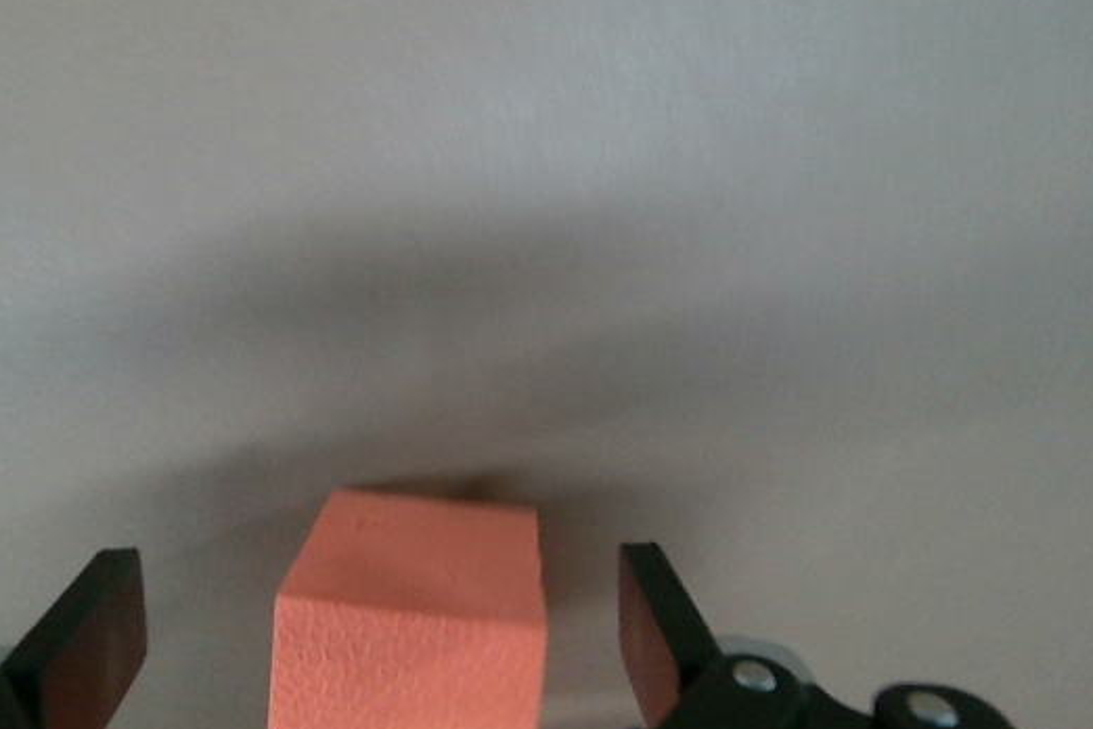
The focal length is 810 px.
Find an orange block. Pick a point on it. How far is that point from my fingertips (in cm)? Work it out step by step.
Where the fingertips would meet: pixel (382, 556), depth ≈ 16.4 cm
Orange block: pixel (407, 648), depth ≈ 17.6 cm
Forward = object depth − fingertip depth = 17.6 − 16.4 = 1.2 cm
Right of the fingertips ≈ 0.4 cm
Down from the fingertips ≈ 2.5 cm
Total distance = √(forward² + right² + down²) = √(1.2² + 0.4² + 2.5²) = 2.8 cm
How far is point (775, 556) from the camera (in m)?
0.220
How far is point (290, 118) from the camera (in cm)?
22.1
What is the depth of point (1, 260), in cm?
23.3
